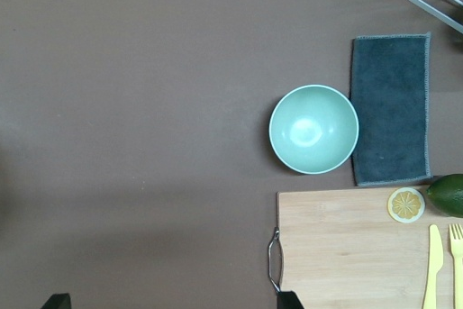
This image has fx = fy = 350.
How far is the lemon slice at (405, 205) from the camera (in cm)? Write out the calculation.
Real size ≈ 5.9 cm
Edges: (387, 205), (424, 205)
Size in the image = 424 - 387 = 37 px
Depth = focal length * real size / size in the image = 350 * 5.9 / 37 = 55.8 cm
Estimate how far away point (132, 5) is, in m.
0.571
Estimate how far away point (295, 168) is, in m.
0.535
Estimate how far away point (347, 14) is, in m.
0.560
